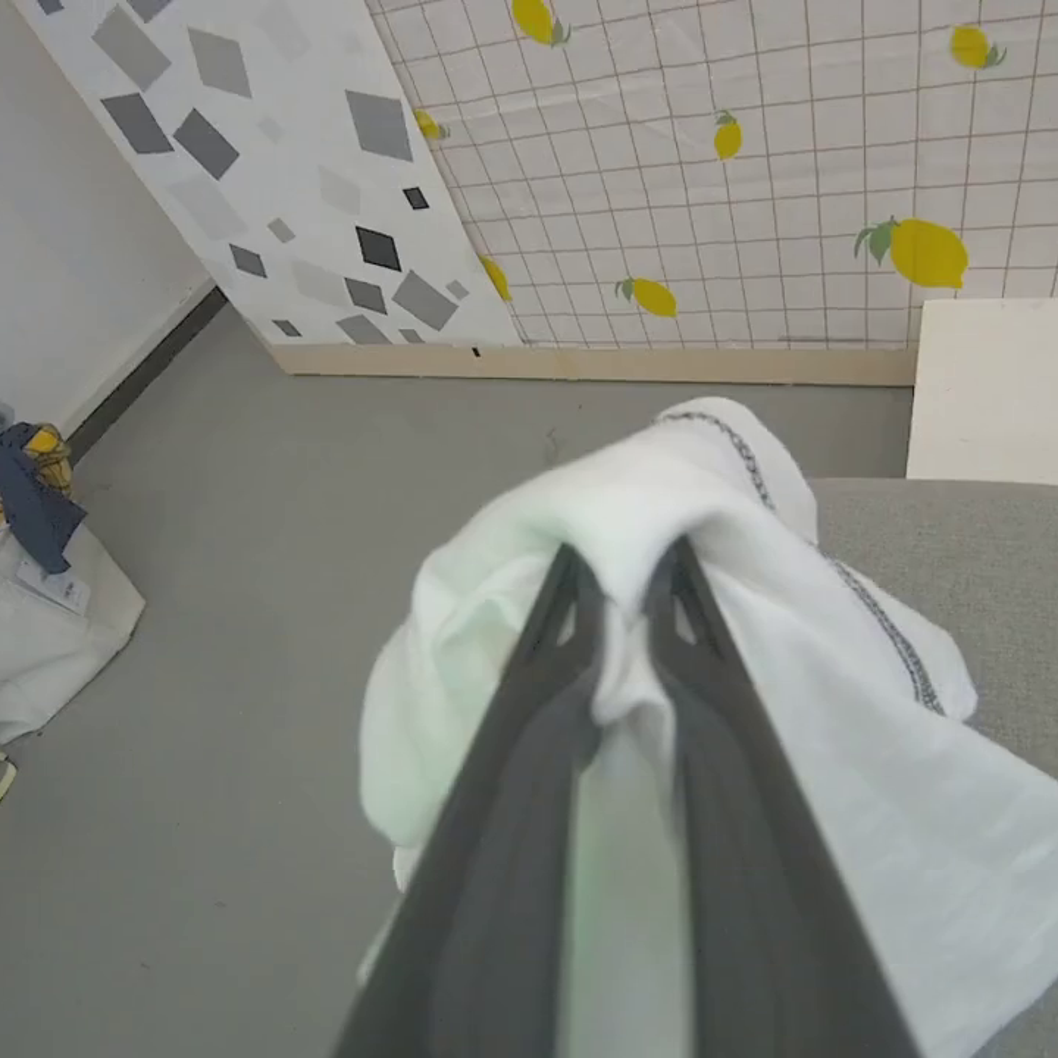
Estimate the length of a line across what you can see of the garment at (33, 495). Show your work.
Physical size ~ 16.3 cm
Endpoints: (0, 436), (63, 548)
Apparent size = sqrt((63 - 0)**2 + (548 - 436)**2) = 129 px
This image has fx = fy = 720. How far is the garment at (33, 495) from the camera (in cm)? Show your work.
Distance = focal length * physical size / apparent size = 720 * 16.3 / 129 = 91.0 cm
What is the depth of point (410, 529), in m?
1.043
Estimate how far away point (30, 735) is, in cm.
99.7
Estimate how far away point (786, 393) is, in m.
1.014
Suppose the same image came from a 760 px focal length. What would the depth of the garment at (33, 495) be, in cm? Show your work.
Distance = focal length * physical size / apparent size = 760 * 16.3 / 129 = 96.0 cm
